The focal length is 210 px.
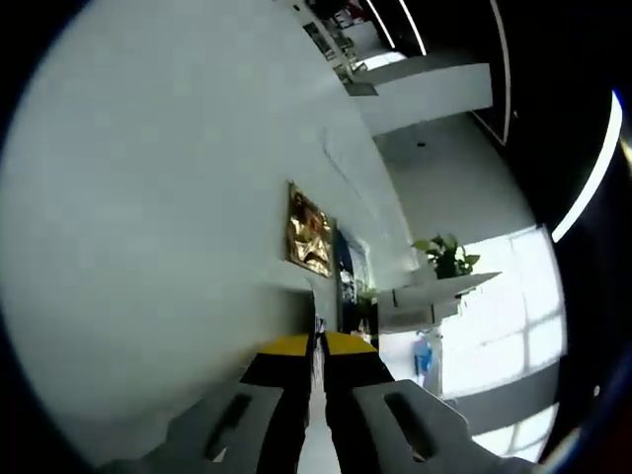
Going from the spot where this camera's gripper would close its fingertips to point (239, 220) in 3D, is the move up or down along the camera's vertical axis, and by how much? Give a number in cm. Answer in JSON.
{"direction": "up", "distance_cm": 5.9}

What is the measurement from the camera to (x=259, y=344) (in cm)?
9.7

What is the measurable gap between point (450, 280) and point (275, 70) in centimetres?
32.5

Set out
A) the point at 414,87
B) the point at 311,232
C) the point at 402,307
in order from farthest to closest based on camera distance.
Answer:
1. the point at 414,87
2. the point at 402,307
3. the point at 311,232

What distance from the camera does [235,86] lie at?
12.1 cm

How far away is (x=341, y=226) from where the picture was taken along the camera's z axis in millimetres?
228

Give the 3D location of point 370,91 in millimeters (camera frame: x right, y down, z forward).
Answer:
(434, -1243, 1437)

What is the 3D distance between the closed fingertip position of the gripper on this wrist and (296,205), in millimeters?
82

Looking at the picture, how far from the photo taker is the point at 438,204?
2353 mm

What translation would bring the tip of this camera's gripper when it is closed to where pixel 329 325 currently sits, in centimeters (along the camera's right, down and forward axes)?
(1.0, 2.2, 3.6)

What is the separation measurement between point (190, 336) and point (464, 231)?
8.837ft

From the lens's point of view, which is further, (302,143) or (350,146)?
(350,146)

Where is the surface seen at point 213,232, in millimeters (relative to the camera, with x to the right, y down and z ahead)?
(-51, -2, 91)

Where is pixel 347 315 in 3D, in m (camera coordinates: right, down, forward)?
(0.025, 0.072, 0.181)

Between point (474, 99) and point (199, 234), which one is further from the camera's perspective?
point (474, 99)

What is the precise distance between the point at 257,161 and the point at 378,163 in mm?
716

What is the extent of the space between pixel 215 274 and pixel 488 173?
3.21 metres

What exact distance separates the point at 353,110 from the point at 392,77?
81.24 inches

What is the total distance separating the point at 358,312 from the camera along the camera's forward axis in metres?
0.21

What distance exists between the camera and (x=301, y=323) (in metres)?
0.13

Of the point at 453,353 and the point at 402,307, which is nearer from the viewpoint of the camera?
the point at 402,307

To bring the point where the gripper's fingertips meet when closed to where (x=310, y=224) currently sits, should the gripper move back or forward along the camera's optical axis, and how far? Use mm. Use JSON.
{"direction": "forward", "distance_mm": 43}

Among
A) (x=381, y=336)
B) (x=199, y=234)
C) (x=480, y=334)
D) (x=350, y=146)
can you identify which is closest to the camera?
(x=199, y=234)

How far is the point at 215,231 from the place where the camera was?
92 mm

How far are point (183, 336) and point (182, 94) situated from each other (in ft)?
0.41

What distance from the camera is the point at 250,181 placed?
0.398 ft

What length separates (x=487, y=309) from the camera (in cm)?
165.9
